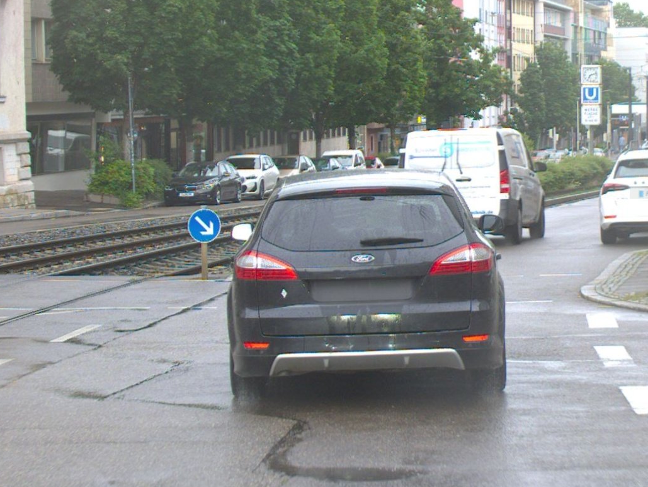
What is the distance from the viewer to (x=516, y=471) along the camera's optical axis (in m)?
11.2

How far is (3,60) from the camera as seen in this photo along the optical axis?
6105 centimetres

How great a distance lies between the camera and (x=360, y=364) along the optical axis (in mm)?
12959

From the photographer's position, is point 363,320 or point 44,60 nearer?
point 363,320

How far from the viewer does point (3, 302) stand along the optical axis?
23.1 m

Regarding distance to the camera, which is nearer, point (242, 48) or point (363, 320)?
point (363, 320)

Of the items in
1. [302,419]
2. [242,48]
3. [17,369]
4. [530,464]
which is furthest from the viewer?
[242,48]

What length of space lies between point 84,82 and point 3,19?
381 inches

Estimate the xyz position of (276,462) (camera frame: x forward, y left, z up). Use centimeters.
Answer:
(1142, 25, -115)

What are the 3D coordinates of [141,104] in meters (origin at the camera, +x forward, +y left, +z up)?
(70.53, 5.97, 4.51)

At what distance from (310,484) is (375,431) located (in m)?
2.29

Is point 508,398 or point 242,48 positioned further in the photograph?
point 242,48

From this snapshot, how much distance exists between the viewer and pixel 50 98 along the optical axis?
2901 inches

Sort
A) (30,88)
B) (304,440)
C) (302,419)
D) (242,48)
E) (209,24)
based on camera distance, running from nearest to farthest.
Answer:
(304,440) < (302,419) < (30,88) < (209,24) < (242,48)

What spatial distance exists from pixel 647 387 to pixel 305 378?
2.76 m

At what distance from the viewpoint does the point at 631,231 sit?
32763mm

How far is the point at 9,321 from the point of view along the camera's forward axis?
21047 millimetres

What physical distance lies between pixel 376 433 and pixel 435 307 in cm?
96

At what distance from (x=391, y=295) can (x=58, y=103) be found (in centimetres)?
6363

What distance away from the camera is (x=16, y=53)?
6106 cm

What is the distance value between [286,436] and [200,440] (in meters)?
0.61

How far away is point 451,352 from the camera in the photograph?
43.0 feet

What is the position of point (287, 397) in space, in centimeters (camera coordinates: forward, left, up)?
(1364, 23, -96)
